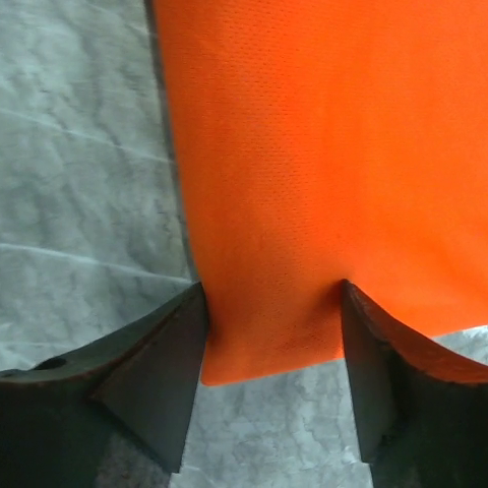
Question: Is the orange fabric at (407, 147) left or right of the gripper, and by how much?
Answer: 5.1 centimetres right

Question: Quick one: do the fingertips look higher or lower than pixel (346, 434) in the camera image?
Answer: Higher

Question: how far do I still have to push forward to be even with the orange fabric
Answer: About 4.4 centimetres

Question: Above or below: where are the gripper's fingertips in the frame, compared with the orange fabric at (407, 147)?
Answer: Below

